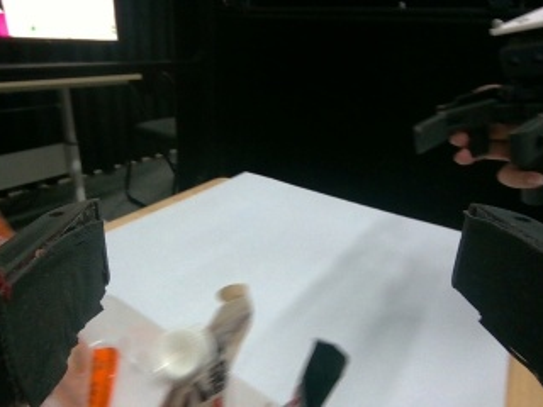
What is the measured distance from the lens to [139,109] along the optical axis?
2533 mm

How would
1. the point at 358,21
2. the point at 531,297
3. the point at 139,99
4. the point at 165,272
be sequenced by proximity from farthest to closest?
the point at 139,99, the point at 358,21, the point at 165,272, the point at 531,297

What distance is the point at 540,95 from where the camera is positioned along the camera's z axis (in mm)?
313

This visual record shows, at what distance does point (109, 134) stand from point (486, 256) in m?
2.633

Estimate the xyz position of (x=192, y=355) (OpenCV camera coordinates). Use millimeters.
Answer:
(-60, 114, 272)

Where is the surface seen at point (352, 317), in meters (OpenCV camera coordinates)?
(0.086, 0.124, 0.404)

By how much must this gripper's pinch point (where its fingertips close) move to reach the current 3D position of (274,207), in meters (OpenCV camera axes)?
(0.002, 0.000, 0.539)

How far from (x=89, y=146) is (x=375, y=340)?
93.87 inches

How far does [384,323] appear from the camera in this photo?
1.317 feet

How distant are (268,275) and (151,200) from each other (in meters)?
1.803

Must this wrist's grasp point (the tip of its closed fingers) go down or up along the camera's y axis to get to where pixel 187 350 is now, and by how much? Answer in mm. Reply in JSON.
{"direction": "down", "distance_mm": 104}

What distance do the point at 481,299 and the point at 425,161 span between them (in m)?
1.252

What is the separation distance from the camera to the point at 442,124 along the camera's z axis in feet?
1.113

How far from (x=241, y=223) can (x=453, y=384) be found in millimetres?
353

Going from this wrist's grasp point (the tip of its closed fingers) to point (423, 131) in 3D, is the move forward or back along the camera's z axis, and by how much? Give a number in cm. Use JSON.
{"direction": "forward", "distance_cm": 21.3}

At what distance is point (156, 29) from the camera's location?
2.443 metres

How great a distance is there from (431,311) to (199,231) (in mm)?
325

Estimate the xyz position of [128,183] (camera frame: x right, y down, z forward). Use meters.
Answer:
(-0.870, -0.118, 2.177)

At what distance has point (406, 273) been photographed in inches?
19.35

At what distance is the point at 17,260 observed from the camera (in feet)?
0.193

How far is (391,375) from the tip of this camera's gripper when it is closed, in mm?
288

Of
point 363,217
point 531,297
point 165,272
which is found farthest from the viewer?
point 363,217

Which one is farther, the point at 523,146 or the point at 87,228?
the point at 523,146

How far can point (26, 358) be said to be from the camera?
0.059 metres

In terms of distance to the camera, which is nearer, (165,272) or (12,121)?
(165,272)

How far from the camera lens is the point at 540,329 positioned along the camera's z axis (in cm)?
7.2
